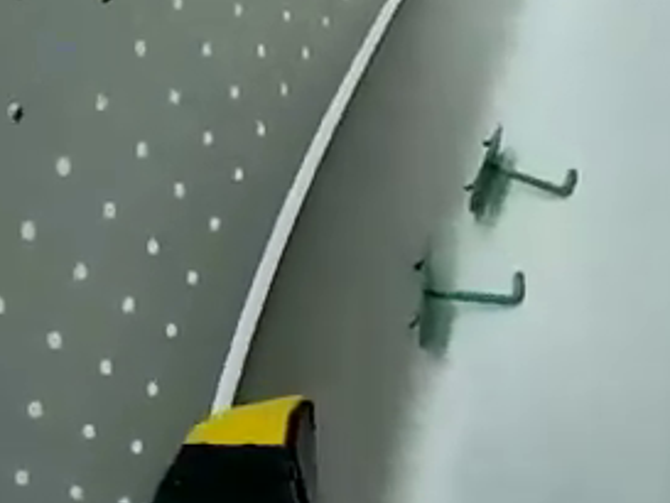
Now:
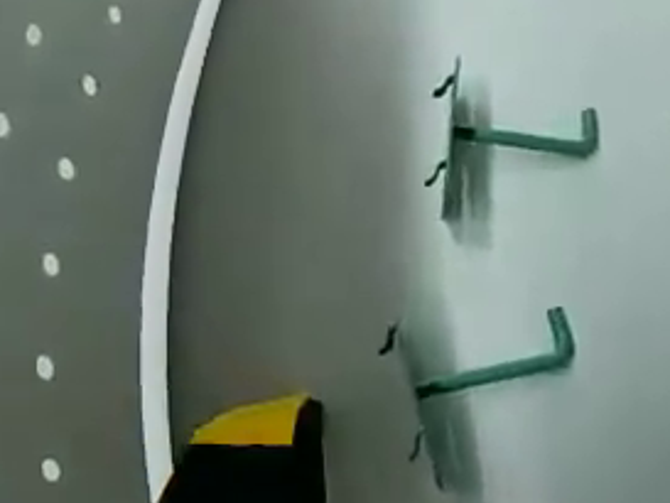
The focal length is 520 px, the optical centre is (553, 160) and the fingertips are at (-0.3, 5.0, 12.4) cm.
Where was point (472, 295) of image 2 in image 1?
[474, 254]
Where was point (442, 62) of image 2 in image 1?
[490, 127]
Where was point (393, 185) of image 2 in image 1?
[444, 185]
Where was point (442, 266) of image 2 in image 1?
[462, 235]
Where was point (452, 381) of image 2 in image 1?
[446, 293]
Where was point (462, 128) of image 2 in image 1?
[493, 164]
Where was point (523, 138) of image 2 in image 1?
[529, 178]
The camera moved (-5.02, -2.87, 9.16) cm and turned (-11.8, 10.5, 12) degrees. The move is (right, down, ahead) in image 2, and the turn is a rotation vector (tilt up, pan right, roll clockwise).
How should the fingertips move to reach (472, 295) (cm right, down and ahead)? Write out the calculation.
In image 1: (474, 254)
Lens distortion: small
Without the rotation = (474, 254) rotated by (11.8, -10.5, -12) degrees = (386, 173)
Shift in y = 173 - 295 = -122 px
Pixels from centre = 173 - 160 = 13 px
Depth = (focal length × move down - pixels from centre × move ahead) / shift = (520 × (-2.87) - 13 × 9.16) / (-122) = (-1492.4 - 119.08) / (-122) = -1611.48 / (-122) = 13.2 cm
Right of the camera = (x - centre x) × depth / focal length = (472 - 553) × 13.2 / 520 = -2.1 cm
Down from the camera = (y - centre y) × depth / focal length = (295 - 160) × 13.2 / 520 = 3.4 cm
Offset = (right, down, depth) - fingertips = (-2.1, 3.4, 13.2) - (-0.3, 5.0, 12.4) = (-1.8, -1.6, 0.8) cm
If I closed now, would that point be between the fingertips? maybe
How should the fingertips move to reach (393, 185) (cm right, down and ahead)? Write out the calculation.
In image 1: (444, 185)
Lens distortion: small
Without the rotation = (444, 185) rotated by (11.8, -10.5, -12) degrees = (335, 110)
Shift in y = 110 - 185 = -75 px
Pixels from centre = 110 - 160 = -50 px
Depth = (focal length × move down - pixels from centre × move ahead) / shift = (520 × (-2.87) - (-50) × 9.16) / (-75) = (-1492.4 - (-458)) / (-75) = -1034.4 / (-75) = 13.8 cm
Right of the camera = (x - centre x) × depth / focal length = (393 - 553) × 13.8 / 520 = -4.2 cm
Down from the camera = (y - centre y) × depth / focal length = (185 - 160) × 13.8 / 520 = 0.7 cm
Offset = (right, down, depth) - fingertips = (-4.2, 0.7, 13.8) - (-0.3, 5.0, 12.4) = (-3.9, -4.3, 1.4) cm
If I closed now, would that point be between the fingertips? no
